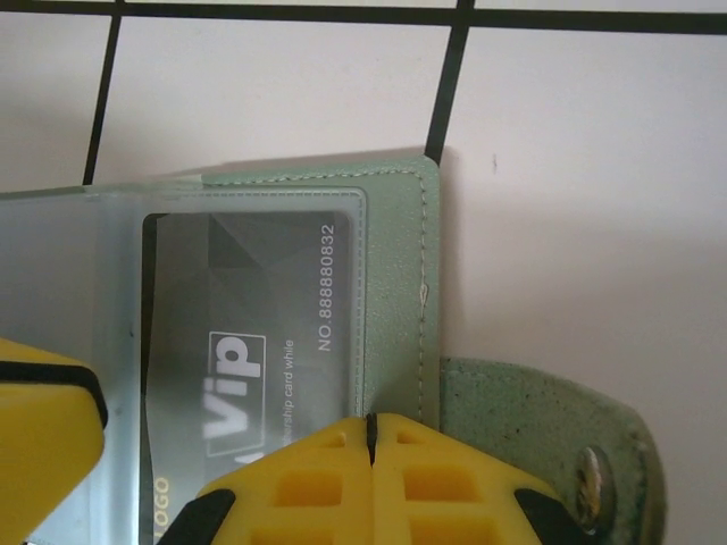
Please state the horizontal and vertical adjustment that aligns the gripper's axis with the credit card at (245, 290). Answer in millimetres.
29 to the left, 24 up
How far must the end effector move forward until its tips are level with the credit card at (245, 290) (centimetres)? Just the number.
2
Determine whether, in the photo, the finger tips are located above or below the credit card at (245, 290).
below
